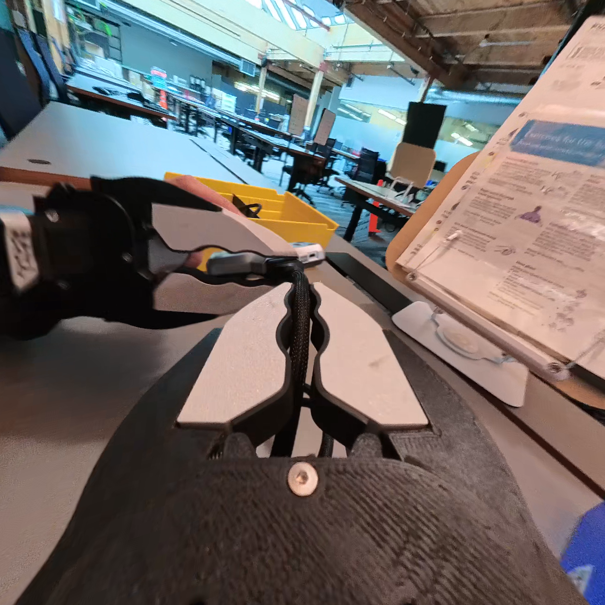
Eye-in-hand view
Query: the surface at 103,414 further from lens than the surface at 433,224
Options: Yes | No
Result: No
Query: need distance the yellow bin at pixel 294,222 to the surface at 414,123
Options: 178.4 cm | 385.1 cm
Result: 178.4 cm
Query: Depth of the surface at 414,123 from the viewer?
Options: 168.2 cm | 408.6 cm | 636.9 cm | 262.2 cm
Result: 168.2 cm
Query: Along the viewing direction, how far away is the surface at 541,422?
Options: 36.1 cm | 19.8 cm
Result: 36.1 cm
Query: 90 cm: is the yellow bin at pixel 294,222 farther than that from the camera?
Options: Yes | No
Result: No
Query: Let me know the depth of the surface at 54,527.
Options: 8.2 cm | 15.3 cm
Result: 15.3 cm
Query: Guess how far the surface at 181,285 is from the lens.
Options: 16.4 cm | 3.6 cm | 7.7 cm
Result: 16.4 cm
